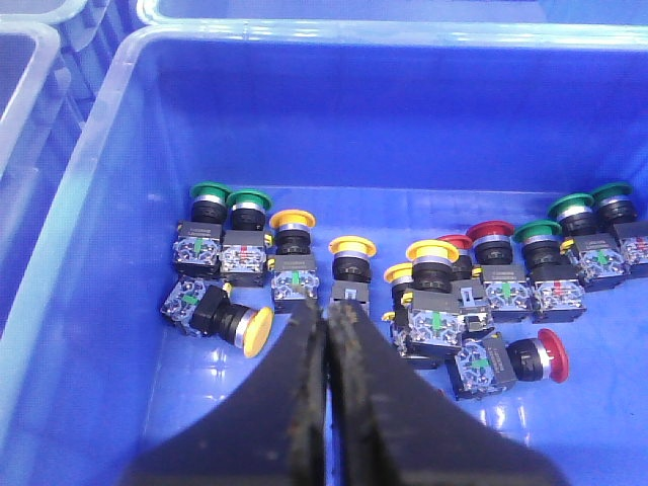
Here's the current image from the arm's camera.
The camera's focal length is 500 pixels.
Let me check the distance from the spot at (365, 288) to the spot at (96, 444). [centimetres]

19.7 cm

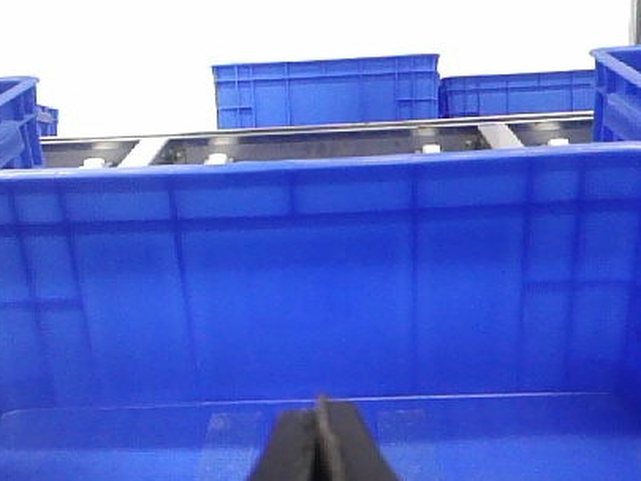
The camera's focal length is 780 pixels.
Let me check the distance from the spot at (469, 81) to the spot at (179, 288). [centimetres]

154.1 cm

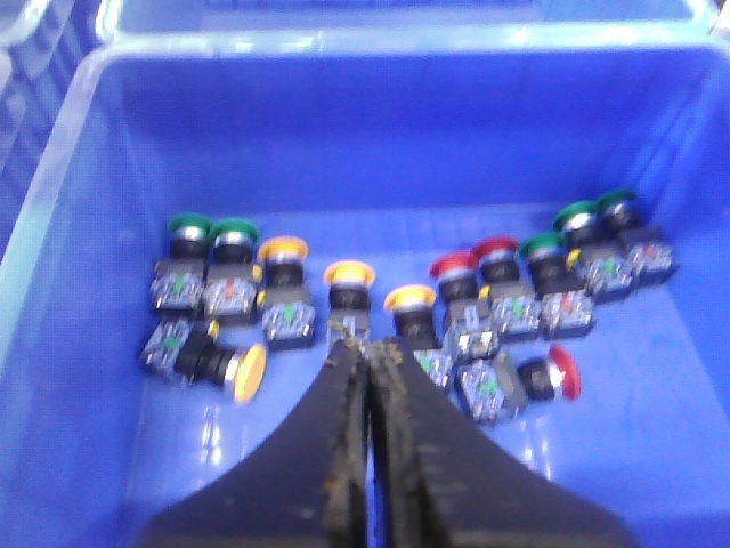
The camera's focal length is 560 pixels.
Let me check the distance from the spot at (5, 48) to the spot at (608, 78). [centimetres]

39.6 cm

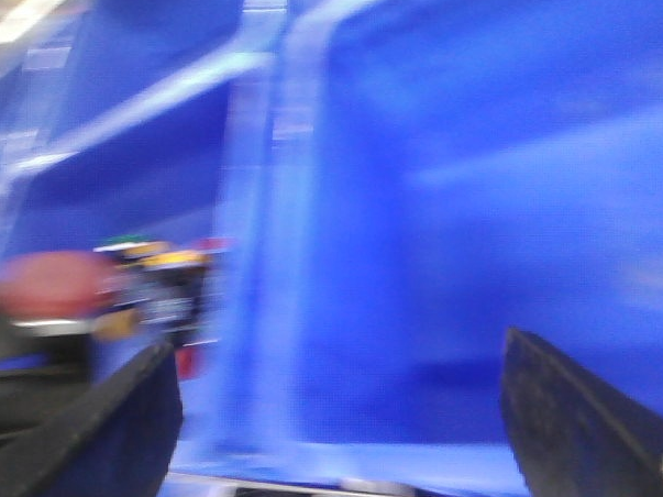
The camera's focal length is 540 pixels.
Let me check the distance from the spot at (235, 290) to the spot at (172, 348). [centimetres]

22.4 cm

